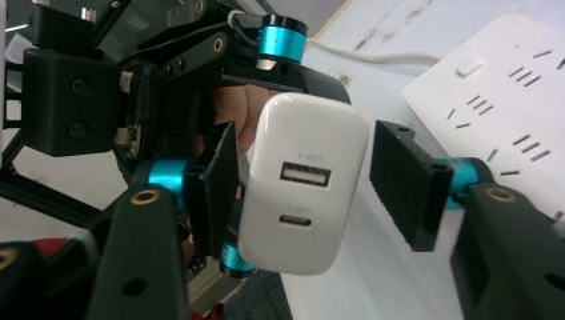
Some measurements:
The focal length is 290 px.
max dimension of the white charger at <312, 130> = 57 millimetres.
point-to-point distance the white charger at <312, 130>–the power strip at <485, 99> = 139 millimetres.
the white charger at <312, 130> est. width = 33 millimetres.
